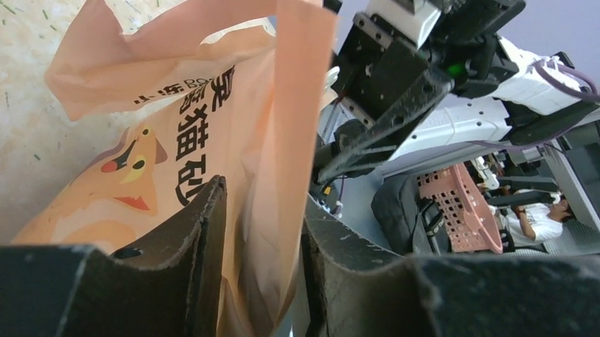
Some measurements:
Give the straight-line distance between the bag near [125, 190] and the tool tip. Give it in cm. Return JSON.
=> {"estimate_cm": 10.2}
